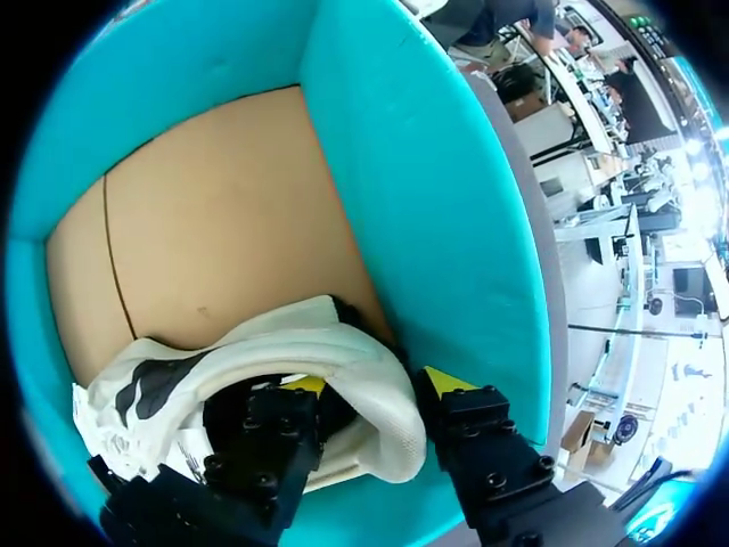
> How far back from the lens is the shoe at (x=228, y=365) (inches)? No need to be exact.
About 3 in from the camera.
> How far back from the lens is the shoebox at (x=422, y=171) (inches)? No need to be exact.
About 3 in from the camera.
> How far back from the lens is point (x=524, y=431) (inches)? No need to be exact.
About 3 in from the camera.
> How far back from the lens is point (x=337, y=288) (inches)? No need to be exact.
About 7 in from the camera.
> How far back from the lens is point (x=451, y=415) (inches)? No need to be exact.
About 3 in from the camera.
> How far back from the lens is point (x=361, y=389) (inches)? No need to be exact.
About 3 in from the camera.
